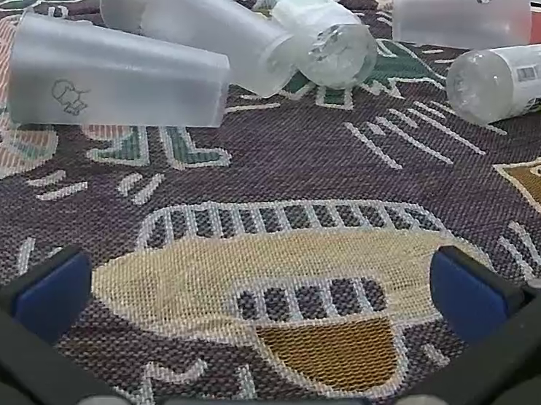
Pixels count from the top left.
0.048 metres wide hole, the frosted cup at pixel (x=71, y=71) pass or not

No.

Taking depth into account, what's the distance between the frosted cup at pixel (x=71, y=71) and the patterned cloth at pixel (x=262, y=252), in m?

0.169 metres.

